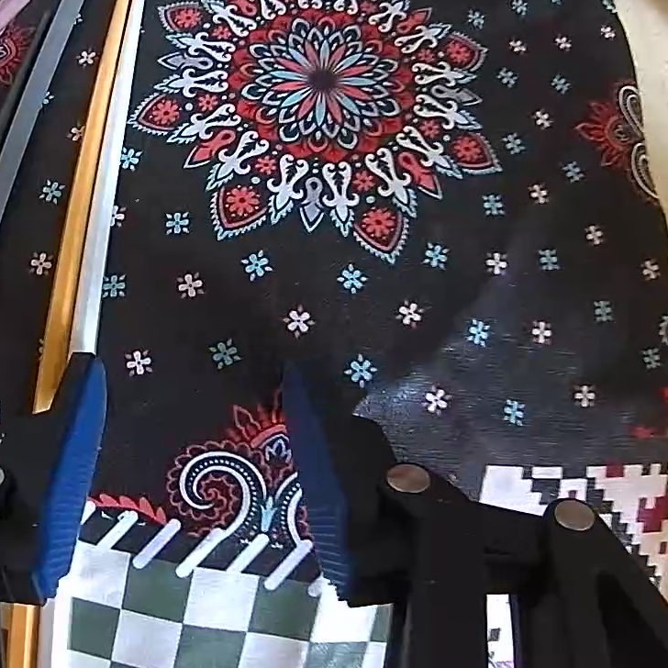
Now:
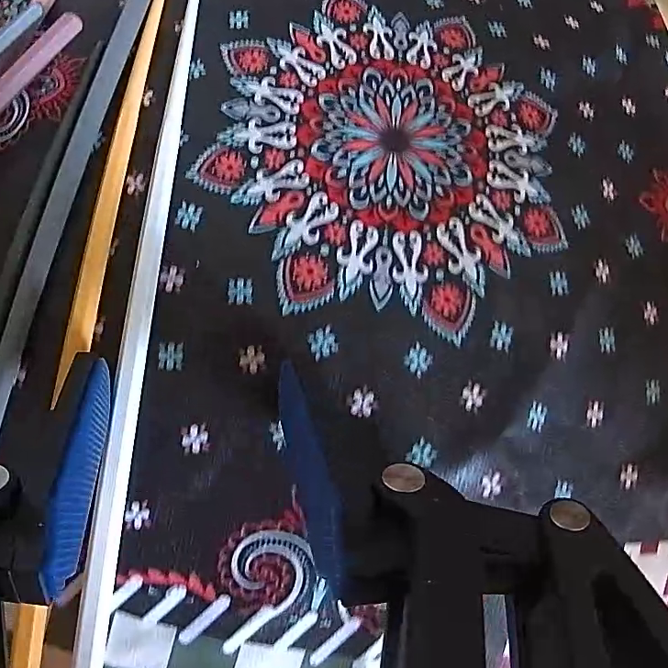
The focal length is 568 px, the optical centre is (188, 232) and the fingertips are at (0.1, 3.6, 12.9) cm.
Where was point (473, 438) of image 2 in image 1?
[412, 353]
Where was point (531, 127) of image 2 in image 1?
[459, 62]
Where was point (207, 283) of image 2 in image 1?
[146, 217]
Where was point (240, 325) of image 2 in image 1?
[179, 254]
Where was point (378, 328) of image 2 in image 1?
[310, 249]
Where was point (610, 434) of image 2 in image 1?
[560, 353]
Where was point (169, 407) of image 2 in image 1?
[113, 333]
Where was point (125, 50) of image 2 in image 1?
[71, 18]
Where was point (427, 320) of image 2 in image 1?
[359, 241]
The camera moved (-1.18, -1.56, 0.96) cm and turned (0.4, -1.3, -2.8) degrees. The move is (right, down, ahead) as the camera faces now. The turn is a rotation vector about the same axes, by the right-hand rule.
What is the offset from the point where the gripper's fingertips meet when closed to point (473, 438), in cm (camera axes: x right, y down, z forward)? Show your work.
Same point in image 1: (412, 353)
Lens distortion: too large to triangulate
Depth ≈ 11.4 cm
Right of the camera ≈ 6.6 cm
Down from the camera ≈ 4.8 cm
Offset = (right, down, depth) − fingertips = (6.6, 4.8, 11.4) − (0.1, 3.6, 12.9) = (6.5, 1.2, -1.5) cm
Would closing now pinch that exact spot? no
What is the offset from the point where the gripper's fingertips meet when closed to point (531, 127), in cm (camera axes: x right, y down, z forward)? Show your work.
Same point in image 1: (459, 62)
Lens distortion: too large to triangulate
Depth ≈ 14.3 cm
Right of the camera ≈ 10.1 cm
Down from the camera ≈ -3.1 cm
Offset = (right, down, depth) − fingertips = (10.1, -3.1, 14.3) − (0.1, 3.6, 12.9) = (10.0, -6.7, 1.4) cm
Would closing now pinch that exact spot? no
